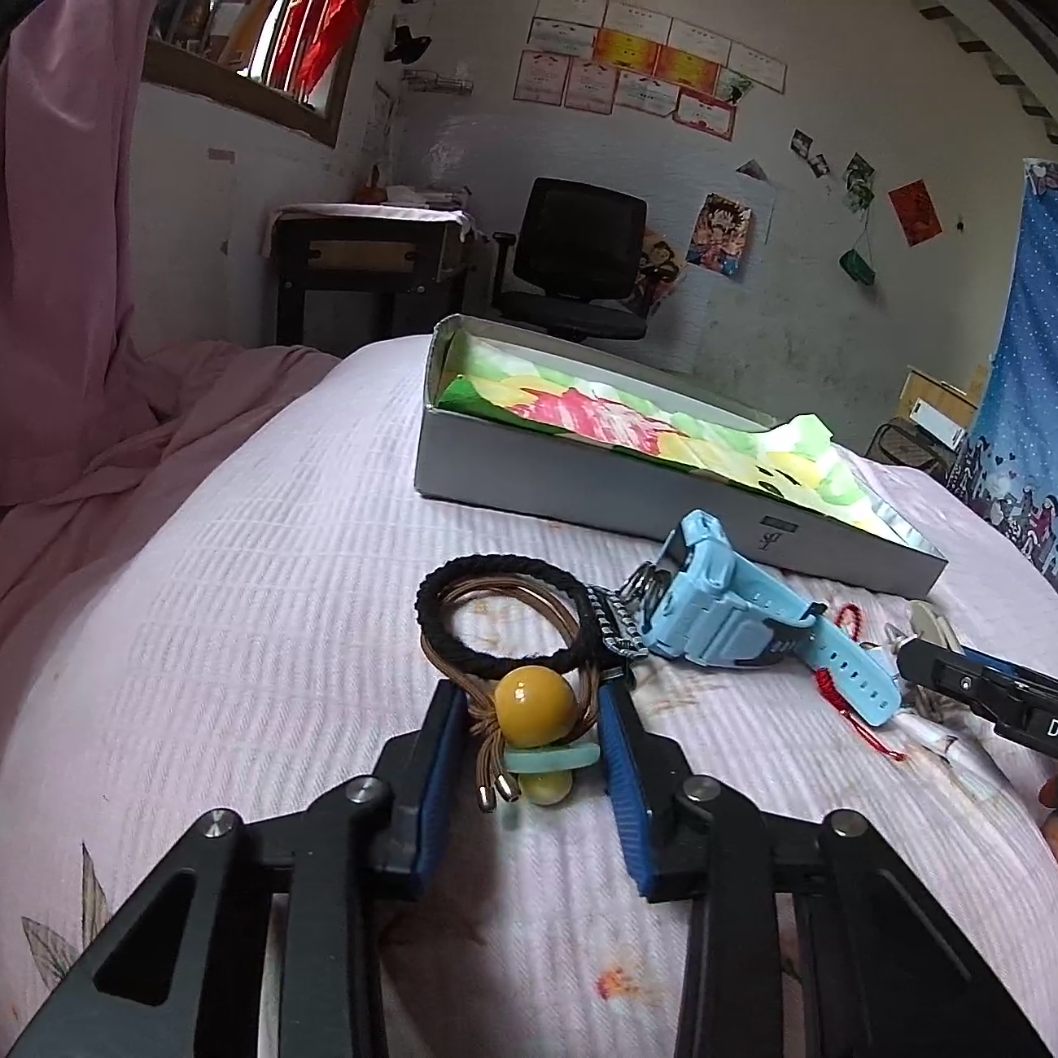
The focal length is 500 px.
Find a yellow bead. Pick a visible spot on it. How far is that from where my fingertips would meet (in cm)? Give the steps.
Where the fingertips would meet: at (530, 698), depth ≈ 13.1 cm
Yellow bead: at (532, 699), depth ≈ 9.6 cm
Ahead = object depth − fingertip depth = 9.6 − 13.1 = -3.5 cm
Right of the fingertips ≈ 0.0 cm
Down from the fingertips ≈ -0.9 cm
Distance = √(ahead² + right² + down²) = √((-3.5)² + 0.0² + (-0.9)²) = 3.6 cm
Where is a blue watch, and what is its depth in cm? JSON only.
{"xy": [713, 608], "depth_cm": 13.4}
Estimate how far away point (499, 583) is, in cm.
15.3
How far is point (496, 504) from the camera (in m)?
0.20
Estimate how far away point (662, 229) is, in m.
1.73
